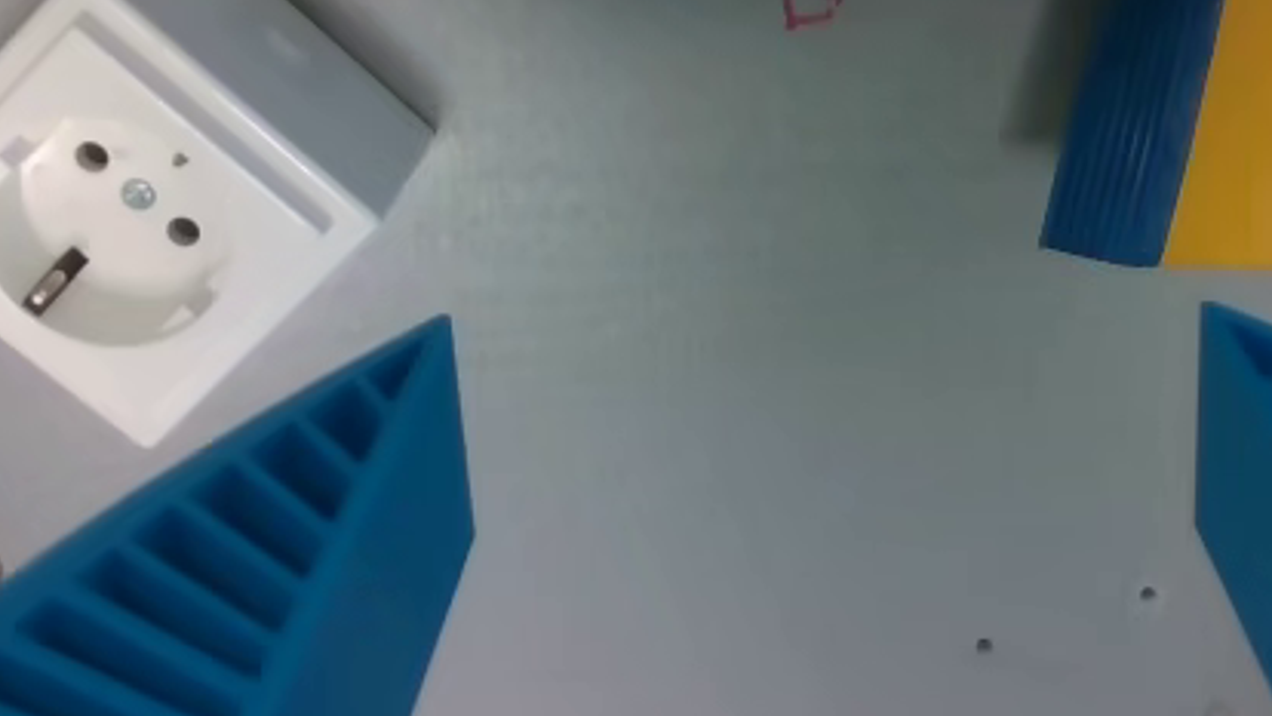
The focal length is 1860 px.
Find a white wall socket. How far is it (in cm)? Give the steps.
Pixel: (170, 155)
Edges: (7, 340), (296, 14)
Size in the image = √((296 - 7)² + (340 - 14)²) = 436 px
Actual size ≈ 7.4 cm
Distance = focal length × actual size / size in the image = 1860 × 7.4 / 436 = 31.6 cm
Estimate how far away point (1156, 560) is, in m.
0.391
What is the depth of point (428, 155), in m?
0.352
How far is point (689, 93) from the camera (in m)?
0.348
